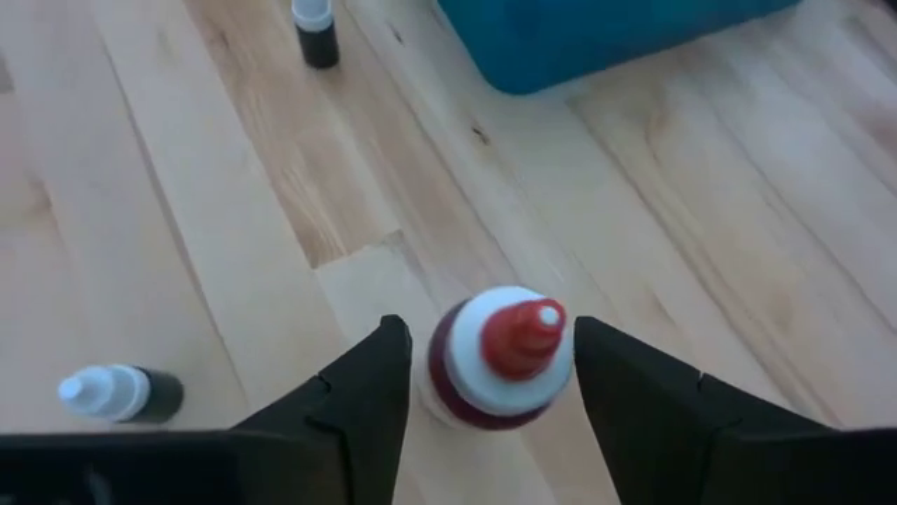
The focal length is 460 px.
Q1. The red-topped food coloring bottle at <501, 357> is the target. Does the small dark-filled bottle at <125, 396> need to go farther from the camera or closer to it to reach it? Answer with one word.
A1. closer

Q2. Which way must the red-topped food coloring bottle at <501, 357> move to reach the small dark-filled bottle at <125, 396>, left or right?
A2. left

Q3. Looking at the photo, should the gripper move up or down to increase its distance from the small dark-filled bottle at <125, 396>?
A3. up

